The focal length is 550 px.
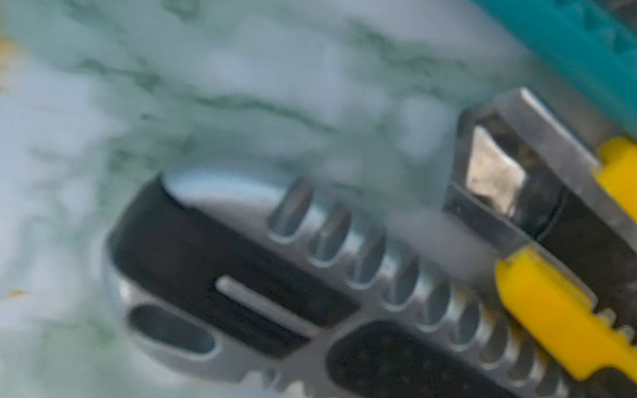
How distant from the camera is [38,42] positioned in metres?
0.081

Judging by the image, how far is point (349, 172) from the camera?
0.265ft

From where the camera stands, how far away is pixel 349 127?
0.078 meters

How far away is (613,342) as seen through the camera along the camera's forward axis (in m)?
0.069

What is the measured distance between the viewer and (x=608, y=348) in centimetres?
7.0

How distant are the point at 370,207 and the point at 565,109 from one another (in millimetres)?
31

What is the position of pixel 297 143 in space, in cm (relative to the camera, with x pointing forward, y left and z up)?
(8.1, 0.2, 0.7)

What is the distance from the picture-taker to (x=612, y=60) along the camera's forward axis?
0.056 metres

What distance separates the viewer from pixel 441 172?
0.078 meters

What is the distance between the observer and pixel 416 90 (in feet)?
0.245

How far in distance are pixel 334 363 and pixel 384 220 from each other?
0.067 ft

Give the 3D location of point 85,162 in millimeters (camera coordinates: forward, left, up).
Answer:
(87, 30, 5)

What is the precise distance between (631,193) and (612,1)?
22mm

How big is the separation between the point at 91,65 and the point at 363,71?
35mm

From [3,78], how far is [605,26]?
0.076 metres

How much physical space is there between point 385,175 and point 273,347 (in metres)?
0.027

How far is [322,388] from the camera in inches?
3.16

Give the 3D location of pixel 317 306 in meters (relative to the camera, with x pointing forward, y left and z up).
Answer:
(0.074, -0.001, -0.013)

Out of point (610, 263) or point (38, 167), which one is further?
point (38, 167)
